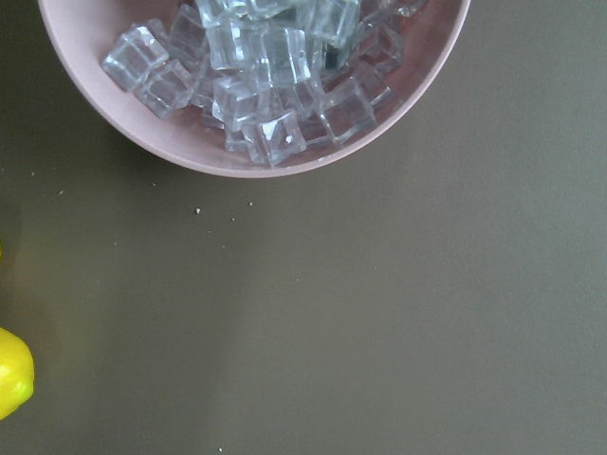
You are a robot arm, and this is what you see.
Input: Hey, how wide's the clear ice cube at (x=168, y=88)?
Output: Around 1.1 in across.
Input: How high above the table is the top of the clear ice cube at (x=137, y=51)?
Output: It reaches 2.8 in.
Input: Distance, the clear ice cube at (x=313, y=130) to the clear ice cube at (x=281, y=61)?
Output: roughly 1.5 in
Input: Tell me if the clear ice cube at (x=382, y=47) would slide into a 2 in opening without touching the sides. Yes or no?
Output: Yes
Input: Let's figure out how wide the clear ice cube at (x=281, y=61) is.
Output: Looks like 0.9 in.
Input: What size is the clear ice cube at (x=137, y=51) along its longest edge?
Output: 1.2 in, roughly.
